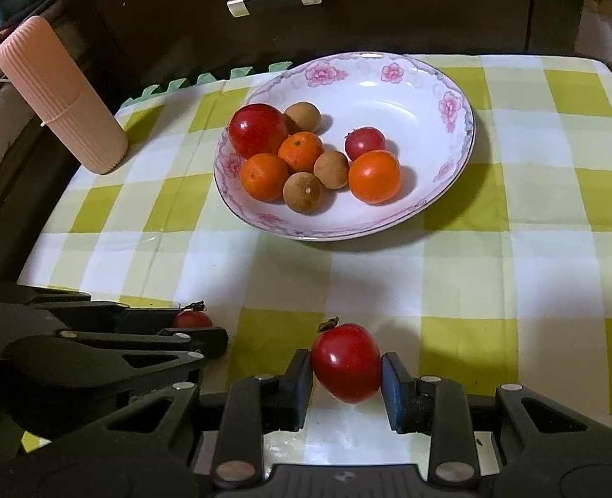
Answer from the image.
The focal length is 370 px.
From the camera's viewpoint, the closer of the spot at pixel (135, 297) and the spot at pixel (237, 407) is the spot at pixel (237, 407).
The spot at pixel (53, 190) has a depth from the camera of 14.1 inches.
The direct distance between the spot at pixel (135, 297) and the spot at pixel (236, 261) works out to 3.4 inches.
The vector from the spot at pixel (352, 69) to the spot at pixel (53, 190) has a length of 13.7 inches.
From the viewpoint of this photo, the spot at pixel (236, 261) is 9.7 inches away.
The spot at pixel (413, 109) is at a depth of 10.1 inches.
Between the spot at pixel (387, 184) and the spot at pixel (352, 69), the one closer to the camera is the spot at pixel (387, 184).
